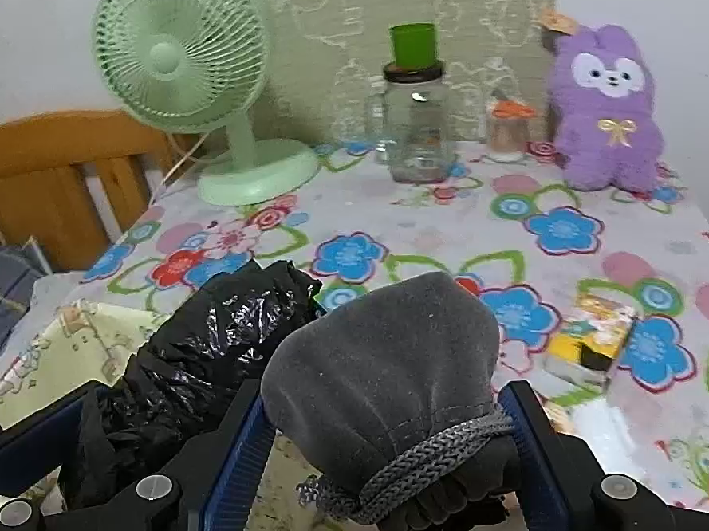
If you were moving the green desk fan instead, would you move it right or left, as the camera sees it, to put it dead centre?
Right.
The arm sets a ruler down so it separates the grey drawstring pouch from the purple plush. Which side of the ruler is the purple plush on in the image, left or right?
Right.
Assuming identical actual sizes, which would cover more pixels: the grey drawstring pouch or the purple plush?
The grey drawstring pouch.
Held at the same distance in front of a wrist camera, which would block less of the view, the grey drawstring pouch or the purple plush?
The grey drawstring pouch.
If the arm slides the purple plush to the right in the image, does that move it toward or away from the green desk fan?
Away from.
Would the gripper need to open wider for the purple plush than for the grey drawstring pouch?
Yes.
